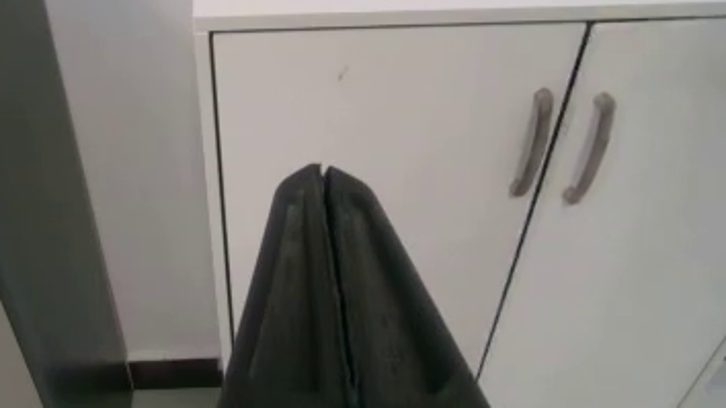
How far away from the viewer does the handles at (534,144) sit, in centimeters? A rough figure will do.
~46 cm

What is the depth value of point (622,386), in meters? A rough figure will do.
~0.66 m

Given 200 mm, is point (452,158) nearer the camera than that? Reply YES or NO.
NO

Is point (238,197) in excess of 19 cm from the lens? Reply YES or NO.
YES

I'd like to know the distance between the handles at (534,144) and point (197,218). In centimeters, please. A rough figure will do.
~42 cm

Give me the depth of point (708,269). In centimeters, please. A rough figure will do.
~56 cm

